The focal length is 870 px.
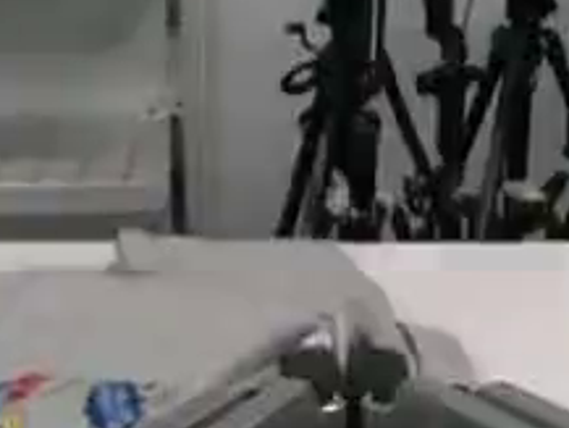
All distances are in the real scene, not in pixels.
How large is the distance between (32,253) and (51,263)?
0.097 feet

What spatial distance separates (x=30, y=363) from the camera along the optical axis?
0.559 m

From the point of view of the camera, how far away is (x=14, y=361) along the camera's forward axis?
1.849 ft

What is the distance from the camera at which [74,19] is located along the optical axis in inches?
55.95

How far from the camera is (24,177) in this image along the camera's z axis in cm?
117.6

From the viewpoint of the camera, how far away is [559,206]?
1456 mm

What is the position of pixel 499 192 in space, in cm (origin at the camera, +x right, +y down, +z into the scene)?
(32.5, -3.2, 129.7)

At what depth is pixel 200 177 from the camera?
1.656 metres

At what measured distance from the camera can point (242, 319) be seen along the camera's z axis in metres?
0.616

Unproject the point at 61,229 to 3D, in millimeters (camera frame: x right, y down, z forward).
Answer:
(-340, 23, 1350)

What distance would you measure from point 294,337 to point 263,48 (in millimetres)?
1140

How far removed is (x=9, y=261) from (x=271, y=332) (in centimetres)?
25.8

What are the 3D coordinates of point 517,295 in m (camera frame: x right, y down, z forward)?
(0.177, 0.061, 0.652)

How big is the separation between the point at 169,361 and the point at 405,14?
48.16 inches

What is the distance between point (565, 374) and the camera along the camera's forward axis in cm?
53.9

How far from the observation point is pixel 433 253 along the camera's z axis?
73.2 centimetres
